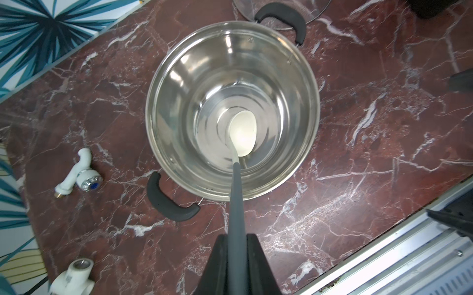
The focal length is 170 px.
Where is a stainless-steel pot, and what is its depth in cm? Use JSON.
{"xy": [235, 66], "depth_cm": 32.2}
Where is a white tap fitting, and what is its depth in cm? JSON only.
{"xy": [84, 176], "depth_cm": 34.2}
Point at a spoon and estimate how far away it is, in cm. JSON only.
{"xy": [240, 136], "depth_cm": 29.6}
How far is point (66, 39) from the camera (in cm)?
42.3
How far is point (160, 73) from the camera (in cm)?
26.6
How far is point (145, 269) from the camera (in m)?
0.341
